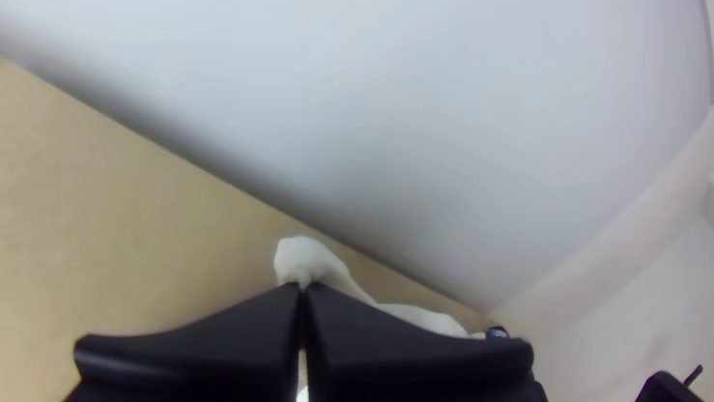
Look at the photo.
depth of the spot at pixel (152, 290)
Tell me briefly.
22.4 centimetres.

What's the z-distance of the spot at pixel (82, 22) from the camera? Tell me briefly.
About 32.9 centimetres from the camera.

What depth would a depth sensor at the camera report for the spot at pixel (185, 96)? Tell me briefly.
Close to 45.7 centimetres.

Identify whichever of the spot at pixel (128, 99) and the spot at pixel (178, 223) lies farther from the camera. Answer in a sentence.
The spot at pixel (128, 99) lies farther out.

